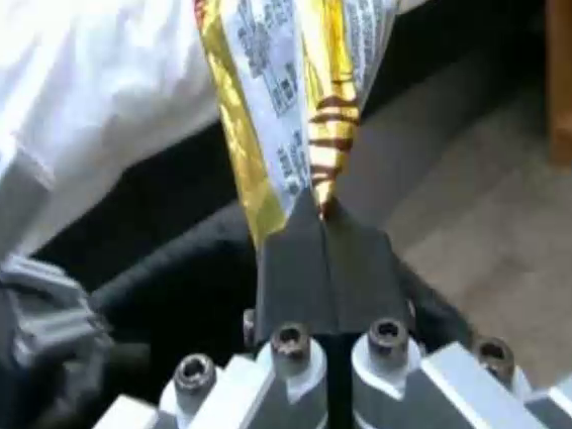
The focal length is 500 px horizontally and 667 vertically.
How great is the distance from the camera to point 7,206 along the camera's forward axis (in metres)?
0.23

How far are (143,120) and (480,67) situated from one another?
0.77 m

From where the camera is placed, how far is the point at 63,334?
0.824 ft

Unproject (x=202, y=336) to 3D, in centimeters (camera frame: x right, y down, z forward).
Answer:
(-5.2, 5.7, 31.6)

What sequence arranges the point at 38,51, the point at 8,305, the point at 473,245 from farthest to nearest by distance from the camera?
the point at 473,245
the point at 38,51
the point at 8,305

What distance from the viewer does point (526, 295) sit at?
2.359ft

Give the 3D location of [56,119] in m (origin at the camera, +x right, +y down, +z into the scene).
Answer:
(-0.244, -0.076, 0.518)

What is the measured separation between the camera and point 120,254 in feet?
2.18

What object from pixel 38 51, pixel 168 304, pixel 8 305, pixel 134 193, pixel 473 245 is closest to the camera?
pixel 8 305

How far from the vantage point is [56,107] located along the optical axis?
0.52 metres

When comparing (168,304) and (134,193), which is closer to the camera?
(168,304)

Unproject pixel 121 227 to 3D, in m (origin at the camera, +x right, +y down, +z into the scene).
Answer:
(-0.215, 0.012, 0.648)

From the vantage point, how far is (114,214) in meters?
0.64

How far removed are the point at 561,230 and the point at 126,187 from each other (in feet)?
2.15

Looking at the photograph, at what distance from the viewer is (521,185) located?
88.8 cm

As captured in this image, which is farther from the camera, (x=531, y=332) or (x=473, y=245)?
(x=473, y=245)

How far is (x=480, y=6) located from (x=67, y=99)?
2.197 feet

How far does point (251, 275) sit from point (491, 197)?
0.70 metres

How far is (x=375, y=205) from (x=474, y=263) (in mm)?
191

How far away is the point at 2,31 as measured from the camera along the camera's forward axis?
0.49 meters

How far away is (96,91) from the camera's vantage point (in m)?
0.53

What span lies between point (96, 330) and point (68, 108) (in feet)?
1.01

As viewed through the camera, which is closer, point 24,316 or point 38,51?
point 24,316
